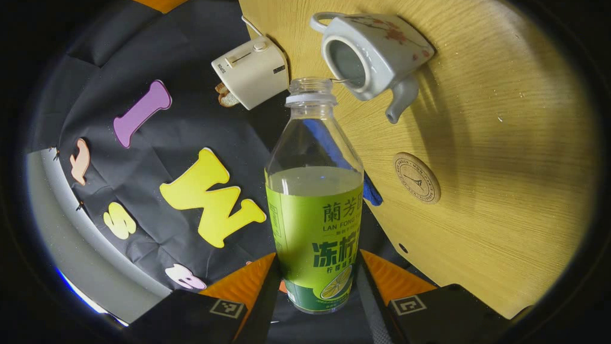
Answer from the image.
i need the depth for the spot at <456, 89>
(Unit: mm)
108 millimetres
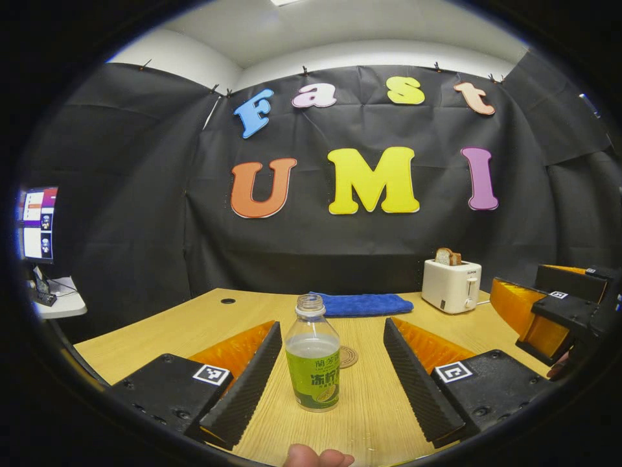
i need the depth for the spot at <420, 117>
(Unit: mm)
712 millimetres
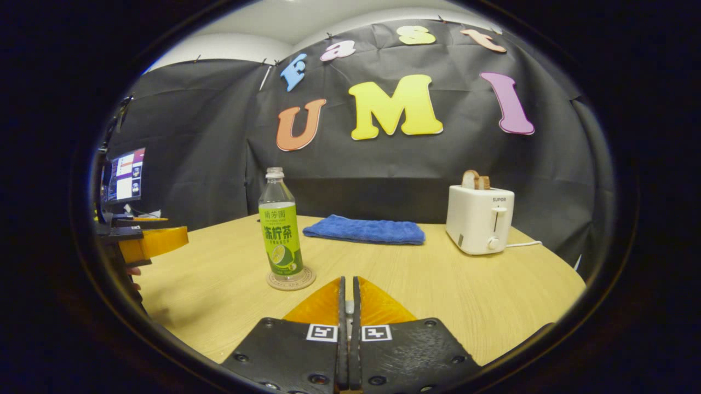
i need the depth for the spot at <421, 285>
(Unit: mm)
261 millimetres
